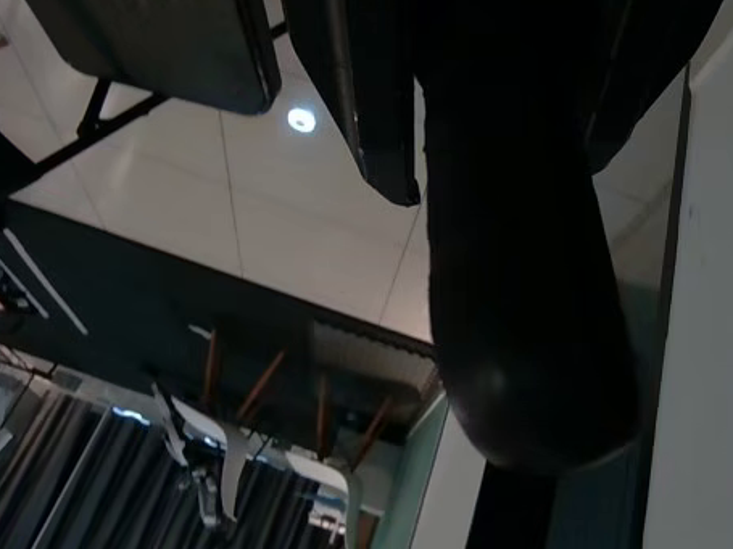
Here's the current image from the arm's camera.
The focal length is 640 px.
(1) Seen from the camera, which is farther off, the spot at pixel (x=389, y=44) or the spot at pixel (x=724, y=52)?
Solution: The spot at pixel (x=724, y=52)
(2) Seen from the camera, which is farther off, the spot at pixel (x=398, y=185) or the spot at pixel (x=627, y=535)?
Solution: The spot at pixel (x=627, y=535)
(3) Seen from the camera, which is farther off, the spot at pixel (x=326, y=74) or the spot at pixel (x=160, y=45)?
Solution: The spot at pixel (x=160, y=45)
(4) Work out how far the spot at pixel (x=376, y=129) is from the camera's viewpoint.
Solution: 7.6 centimeters
